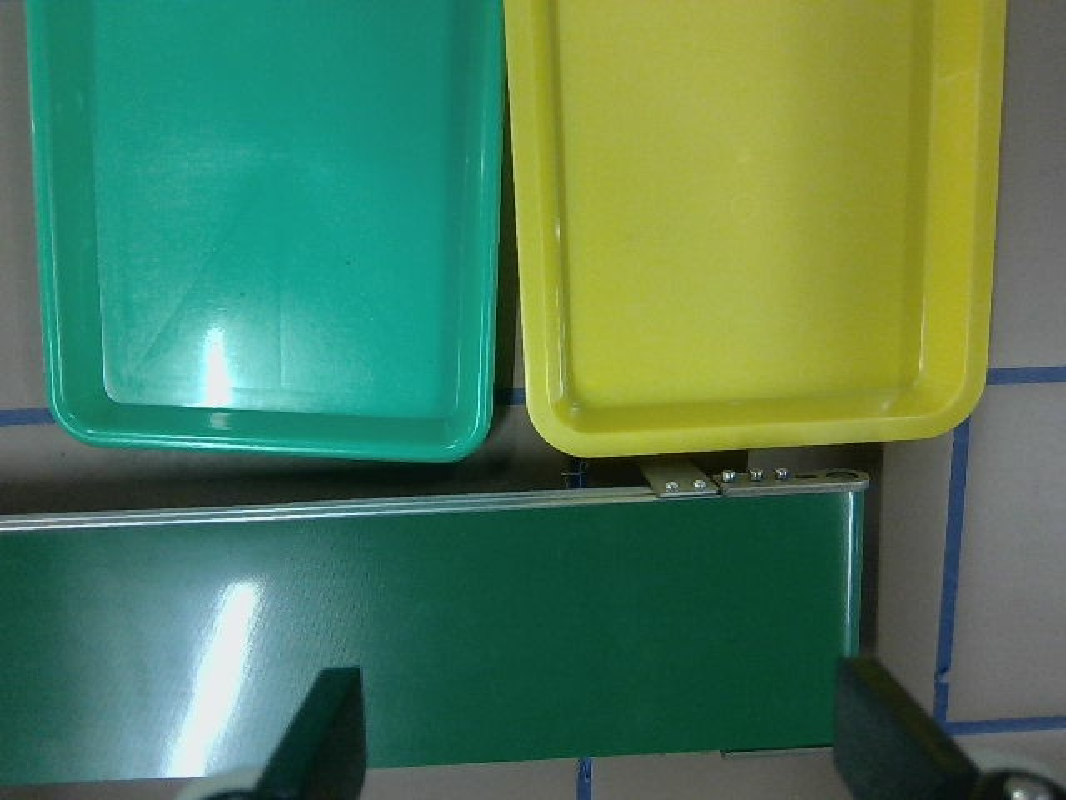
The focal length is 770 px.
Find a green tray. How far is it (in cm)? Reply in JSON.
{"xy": [268, 174], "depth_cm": 43.9}
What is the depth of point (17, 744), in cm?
42.7
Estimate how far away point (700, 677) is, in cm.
42.9
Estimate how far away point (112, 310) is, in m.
0.451
